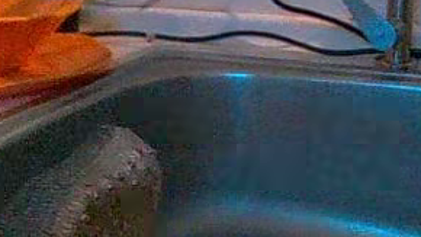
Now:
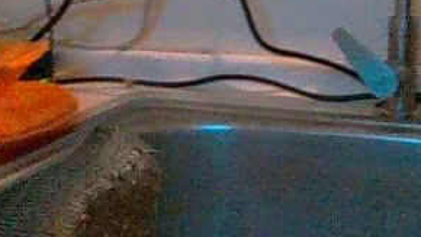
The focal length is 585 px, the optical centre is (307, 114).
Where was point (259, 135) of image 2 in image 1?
[272, 82]
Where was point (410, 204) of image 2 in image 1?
[404, 143]
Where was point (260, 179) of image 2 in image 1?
[272, 121]
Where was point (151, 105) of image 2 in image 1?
[174, 55]
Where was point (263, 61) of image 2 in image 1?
[275, 19]
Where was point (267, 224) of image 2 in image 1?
[278, 161]
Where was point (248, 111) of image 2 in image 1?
[262, 61]
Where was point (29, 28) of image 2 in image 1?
out of view
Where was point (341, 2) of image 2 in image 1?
out of view
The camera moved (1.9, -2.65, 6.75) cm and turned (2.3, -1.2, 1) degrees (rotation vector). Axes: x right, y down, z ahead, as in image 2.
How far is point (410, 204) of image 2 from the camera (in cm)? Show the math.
Same point in image 1: (404, 143)
Lens distortion: small
Corrected for the turn = (404, 143) rotated by (-2.3, 1.2, -1) degrees = (418, 165)
Disparity in y = 165 - 204 = -39 px
Pixels from centre = 165 - 114 = 51 px
Depth = (focal length · move down - pixels from centre · move ahead) / disparity = (585 · (-2.65) - 51 · 6.75) / (-39) = (-1550.25 - 344.25) / (-39) = -1894.5 / (-39) = 48.6 cm
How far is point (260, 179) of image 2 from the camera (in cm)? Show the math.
Same point in image 1: (272, 121)
Lens distortion: small
Corrected for the turn = (272, 121) rotated by (-2.3, 1.2, -1) degrees = (285, 145)
Disparity in y = 145 - 179 = -34 px
Pixels from centre = 145 - 114 = 31 px
Depth = (focal length · move down - pixels from centre · move ahead) / disparity = (585 · (-2.65) - 31 · 6.75) / (-34) = (-1550.25 - 209.25) / (-34) = -1759.5 / (-34) = 51.8 cm
